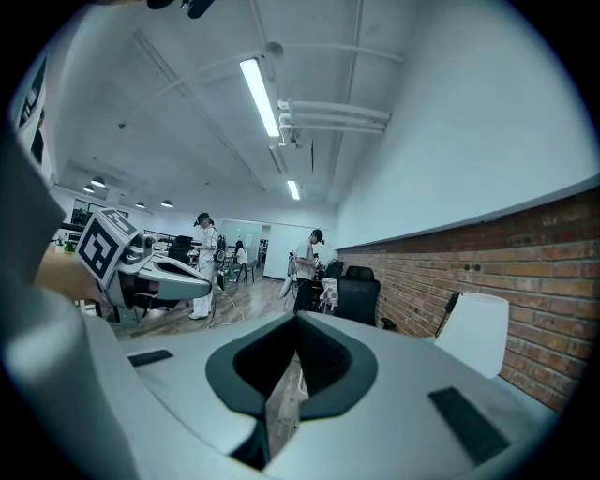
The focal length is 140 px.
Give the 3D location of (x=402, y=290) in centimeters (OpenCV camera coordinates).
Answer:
(89.3, 45.3, 103.9)

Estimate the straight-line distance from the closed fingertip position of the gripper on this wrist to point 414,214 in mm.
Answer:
1139

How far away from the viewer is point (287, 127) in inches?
57.92

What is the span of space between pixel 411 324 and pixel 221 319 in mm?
2230

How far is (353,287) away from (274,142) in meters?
2.316

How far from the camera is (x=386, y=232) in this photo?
127.2 cm

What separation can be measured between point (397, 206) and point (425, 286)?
27.59 inches

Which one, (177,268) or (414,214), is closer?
(177,268)

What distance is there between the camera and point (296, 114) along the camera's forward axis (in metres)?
1.315

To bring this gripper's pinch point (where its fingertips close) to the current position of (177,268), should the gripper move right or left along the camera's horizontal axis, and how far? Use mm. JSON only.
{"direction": "left", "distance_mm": 209}

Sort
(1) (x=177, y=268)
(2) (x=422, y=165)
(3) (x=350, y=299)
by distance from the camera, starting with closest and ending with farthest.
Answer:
(1) (x=177, y=268) < (2) (x=422, y=165) < (3) (x=350, y=299)

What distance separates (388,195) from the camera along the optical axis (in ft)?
4.161

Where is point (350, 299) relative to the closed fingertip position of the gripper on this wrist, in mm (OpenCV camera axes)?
(553, 621, 1332)

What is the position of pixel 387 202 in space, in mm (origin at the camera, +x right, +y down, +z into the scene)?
(886, -370, 1283)

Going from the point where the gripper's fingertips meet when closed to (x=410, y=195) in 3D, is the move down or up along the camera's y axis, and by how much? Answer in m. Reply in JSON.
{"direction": "up", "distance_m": 0.384}

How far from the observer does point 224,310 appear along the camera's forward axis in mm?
1986

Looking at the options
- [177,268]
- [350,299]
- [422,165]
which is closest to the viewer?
[177,268]

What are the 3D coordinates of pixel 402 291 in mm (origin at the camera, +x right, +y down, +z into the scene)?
(888, 459, 1032)

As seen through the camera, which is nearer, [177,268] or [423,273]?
[177,268]

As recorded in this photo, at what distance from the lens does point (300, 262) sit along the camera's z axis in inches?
86.06

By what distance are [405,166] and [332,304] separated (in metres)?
1.713

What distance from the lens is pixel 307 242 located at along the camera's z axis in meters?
2.287

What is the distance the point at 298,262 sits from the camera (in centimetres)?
219.5

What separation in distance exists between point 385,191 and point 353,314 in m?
1.359

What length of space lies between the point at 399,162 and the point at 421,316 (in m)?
1.274

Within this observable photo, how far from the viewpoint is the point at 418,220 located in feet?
2.638

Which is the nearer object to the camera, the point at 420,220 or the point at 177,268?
the point at 177,268
